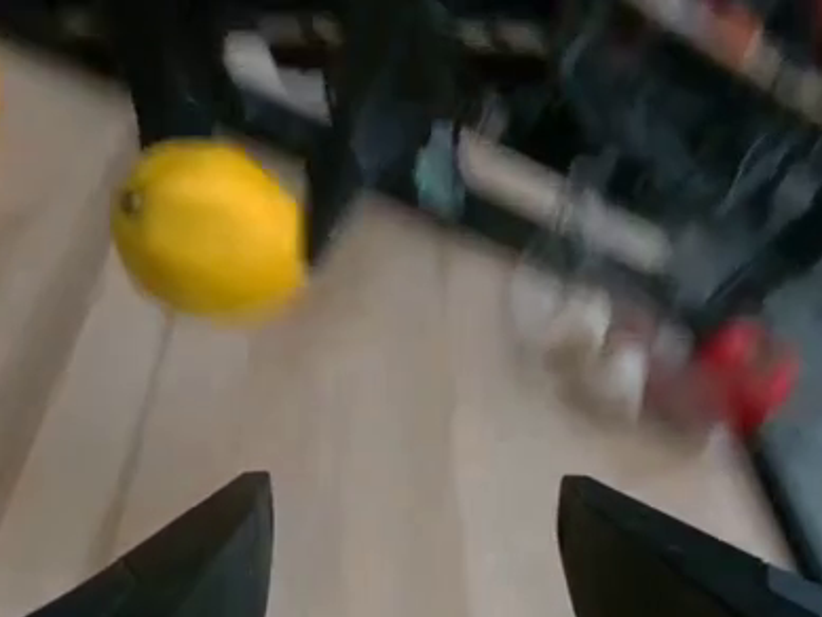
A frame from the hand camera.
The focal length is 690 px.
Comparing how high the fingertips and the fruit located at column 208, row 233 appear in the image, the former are lower.
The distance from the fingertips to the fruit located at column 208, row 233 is 10.1 cm.
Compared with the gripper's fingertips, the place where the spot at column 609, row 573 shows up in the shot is lower.
